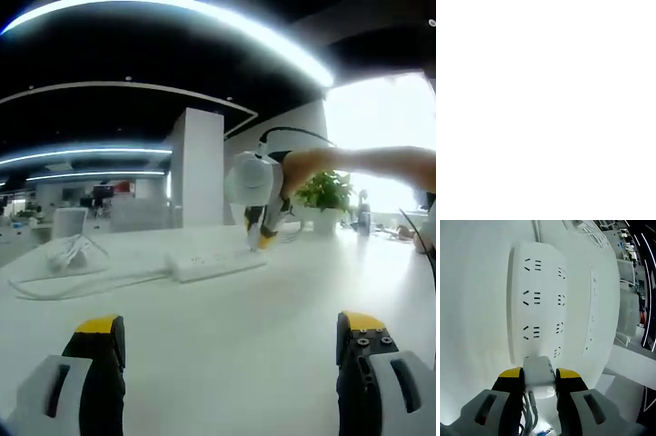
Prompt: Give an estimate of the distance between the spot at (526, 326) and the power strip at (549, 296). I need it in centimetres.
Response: 5.3

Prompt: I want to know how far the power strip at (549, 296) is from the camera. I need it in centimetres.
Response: 13.2

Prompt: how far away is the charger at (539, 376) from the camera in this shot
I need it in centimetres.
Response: 8.6

